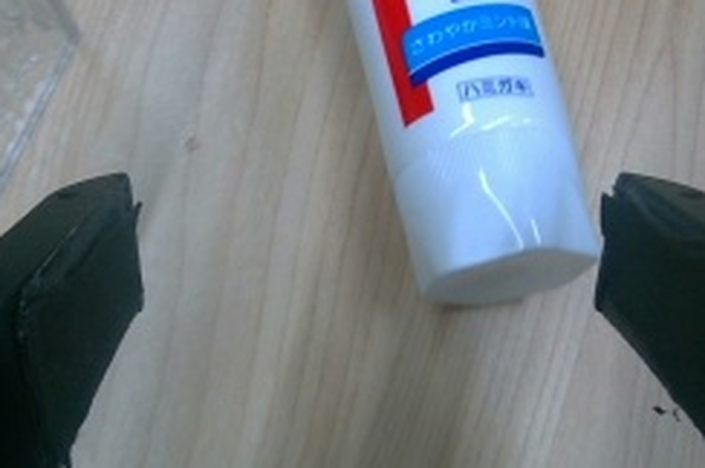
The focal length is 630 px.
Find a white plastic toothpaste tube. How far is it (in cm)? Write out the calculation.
Position in the image: (469, 108)
Opposite edges: (375, 96), (548, 50)
Size in pixels = sqrt((548 - 375)^2 + (96 - 50)^2) = 179 px
True size ≈ 4.0 cm
Distance from the camera = focal length * true size / size in pixels = 630 * 4.0 / 179 = 14.1 cm
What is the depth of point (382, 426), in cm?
14.4
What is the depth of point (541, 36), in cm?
14.3
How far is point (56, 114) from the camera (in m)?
0.169
